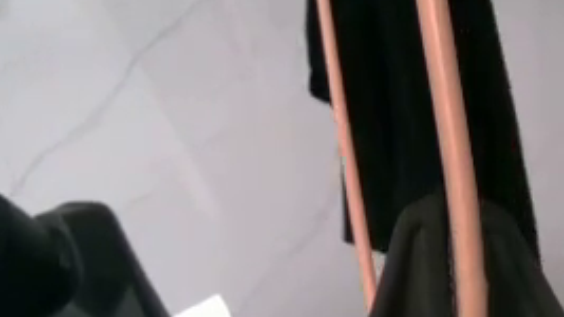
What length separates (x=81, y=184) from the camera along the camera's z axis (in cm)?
173.9

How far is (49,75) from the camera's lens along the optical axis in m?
2.085

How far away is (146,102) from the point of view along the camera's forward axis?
188.9 cm

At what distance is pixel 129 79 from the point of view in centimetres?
197.8

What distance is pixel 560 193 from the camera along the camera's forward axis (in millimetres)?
1356

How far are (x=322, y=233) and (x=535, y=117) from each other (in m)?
0.556

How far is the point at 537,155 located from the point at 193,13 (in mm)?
1130

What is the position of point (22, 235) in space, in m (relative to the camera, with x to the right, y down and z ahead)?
(-0.170, 0.053, 0.484)

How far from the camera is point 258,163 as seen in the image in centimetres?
164.0

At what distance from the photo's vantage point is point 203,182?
164.0 centimetres

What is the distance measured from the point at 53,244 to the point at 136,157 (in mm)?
1256

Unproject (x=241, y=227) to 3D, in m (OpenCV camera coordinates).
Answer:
(-0.083, 0.152, 1.519)

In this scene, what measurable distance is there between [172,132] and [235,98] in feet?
0.596

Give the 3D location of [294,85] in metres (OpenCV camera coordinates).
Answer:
(0.038, -0.182, 1.798)

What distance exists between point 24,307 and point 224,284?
0.958m

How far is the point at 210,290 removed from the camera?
1.423m

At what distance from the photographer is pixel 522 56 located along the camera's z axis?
65.32 inches
